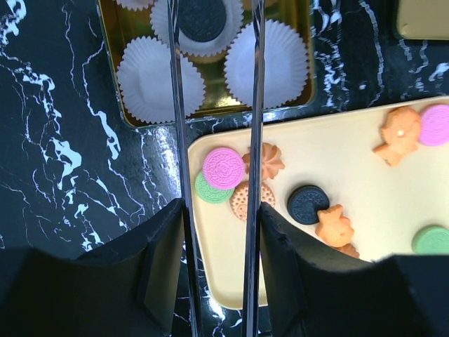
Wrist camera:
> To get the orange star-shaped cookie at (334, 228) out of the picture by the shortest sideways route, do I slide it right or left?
right
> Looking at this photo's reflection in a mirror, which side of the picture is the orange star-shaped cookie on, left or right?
left
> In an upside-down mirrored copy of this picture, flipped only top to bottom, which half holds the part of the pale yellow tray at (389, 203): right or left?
right
